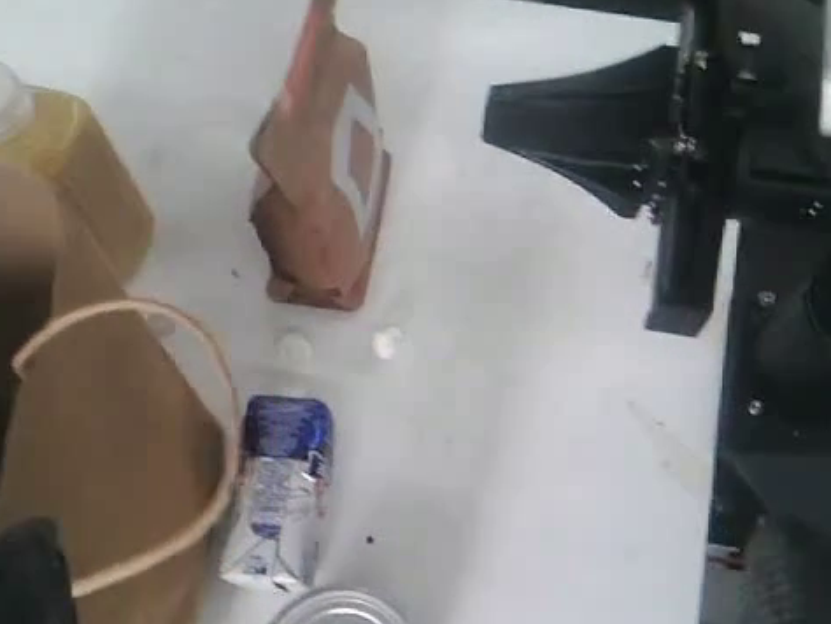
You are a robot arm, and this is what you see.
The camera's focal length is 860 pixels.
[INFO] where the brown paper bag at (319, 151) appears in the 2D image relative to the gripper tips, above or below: above
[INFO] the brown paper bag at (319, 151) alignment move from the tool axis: 43 millimeters left, then 10 millimeters up
